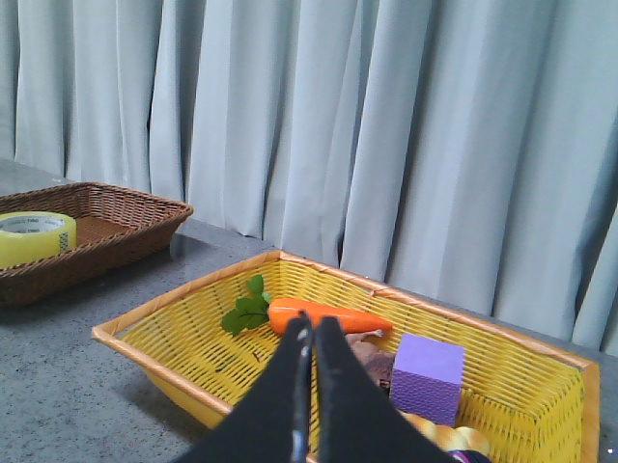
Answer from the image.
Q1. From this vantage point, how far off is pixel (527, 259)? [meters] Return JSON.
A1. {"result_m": 0.668}

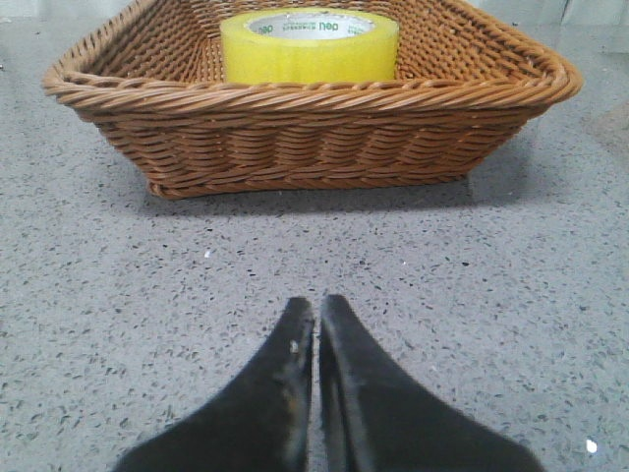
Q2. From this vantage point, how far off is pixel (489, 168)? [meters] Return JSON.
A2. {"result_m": 0.284}

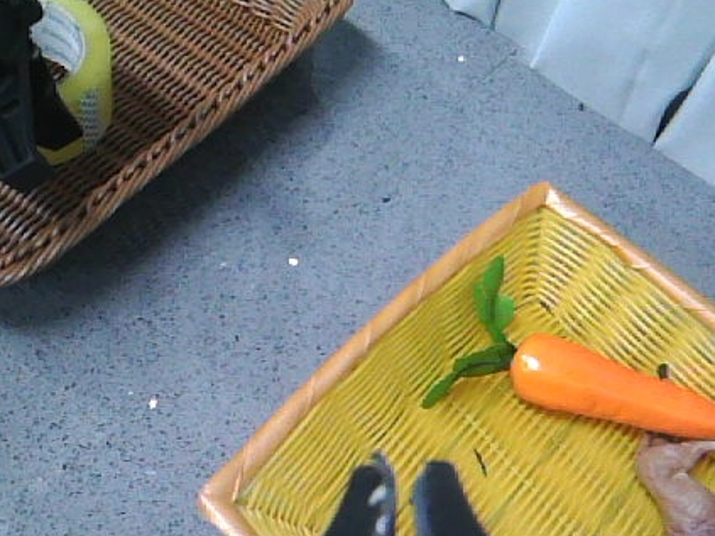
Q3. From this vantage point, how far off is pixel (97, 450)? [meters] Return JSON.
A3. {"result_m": 0.447}

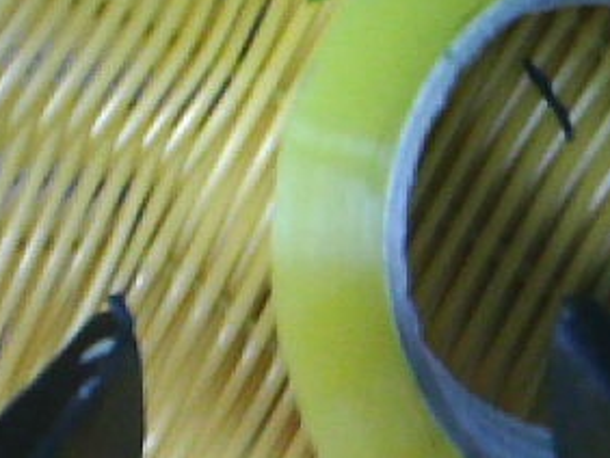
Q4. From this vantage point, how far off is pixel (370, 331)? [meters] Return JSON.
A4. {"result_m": 0.135}

